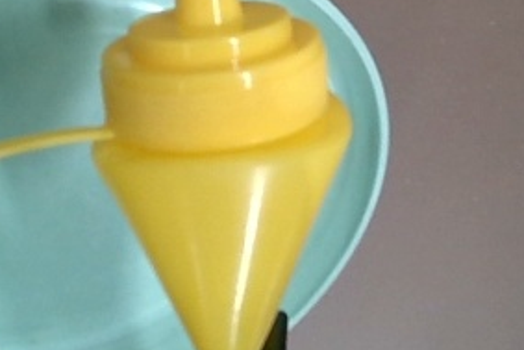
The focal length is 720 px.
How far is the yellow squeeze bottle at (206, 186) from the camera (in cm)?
11.9
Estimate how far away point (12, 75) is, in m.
0.197
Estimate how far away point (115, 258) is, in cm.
25.4
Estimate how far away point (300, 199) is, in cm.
11.7
